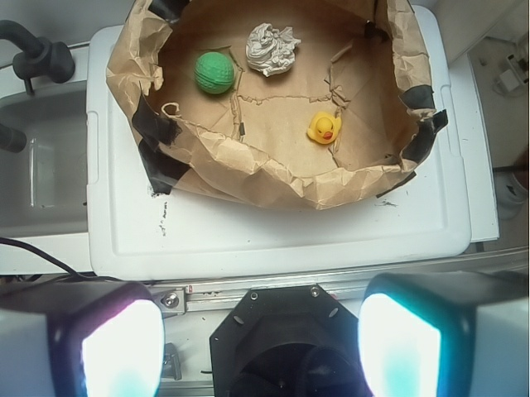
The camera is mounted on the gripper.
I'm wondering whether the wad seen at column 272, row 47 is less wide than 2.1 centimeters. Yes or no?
No.
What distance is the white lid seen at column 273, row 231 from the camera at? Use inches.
11.3 inches.
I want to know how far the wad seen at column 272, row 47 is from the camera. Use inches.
10.8 inches.
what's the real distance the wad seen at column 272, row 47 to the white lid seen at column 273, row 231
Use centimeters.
19.1 centimeters.
